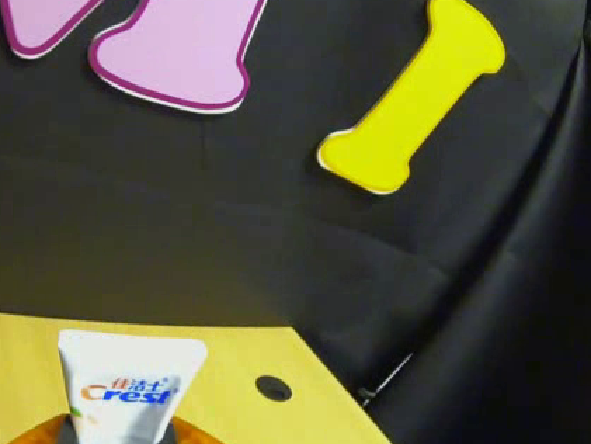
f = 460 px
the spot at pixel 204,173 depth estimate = 436 millimetres.
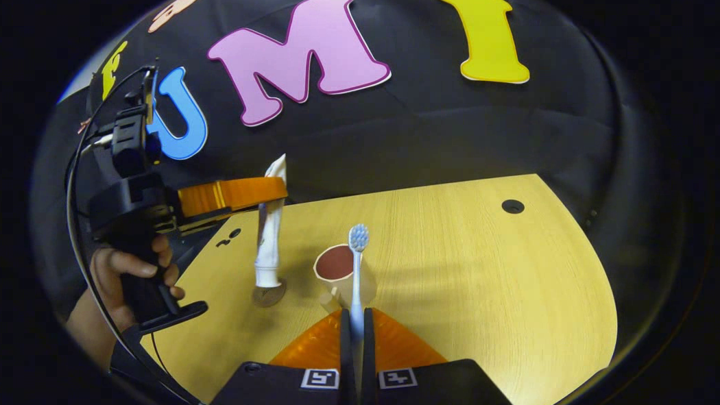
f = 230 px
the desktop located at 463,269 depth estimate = 322 millimetres.
